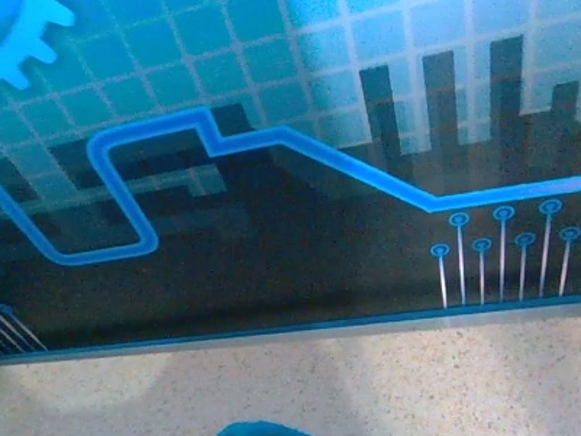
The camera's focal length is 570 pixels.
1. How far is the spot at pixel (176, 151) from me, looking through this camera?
46.6 centimetres
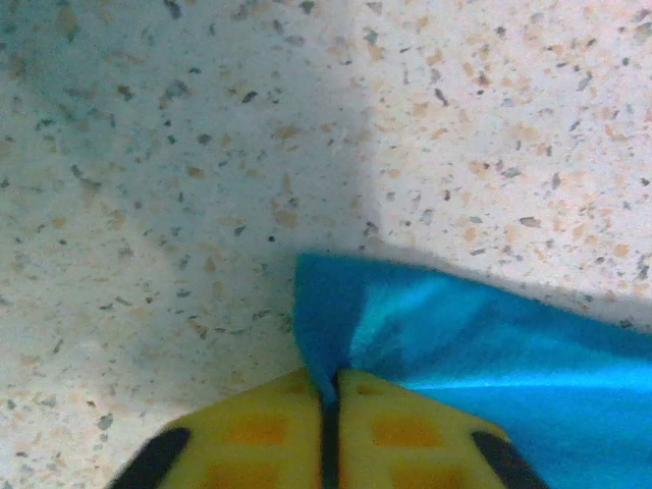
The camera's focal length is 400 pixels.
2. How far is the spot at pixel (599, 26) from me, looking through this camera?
8.5 centimetres
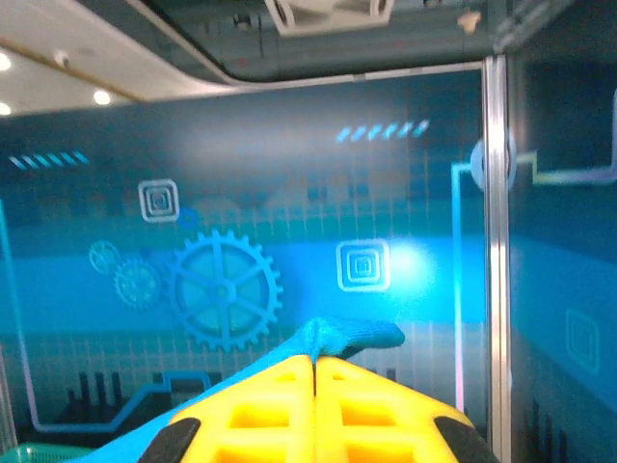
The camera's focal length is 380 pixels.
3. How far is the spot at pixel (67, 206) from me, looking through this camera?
87.3 centimetres
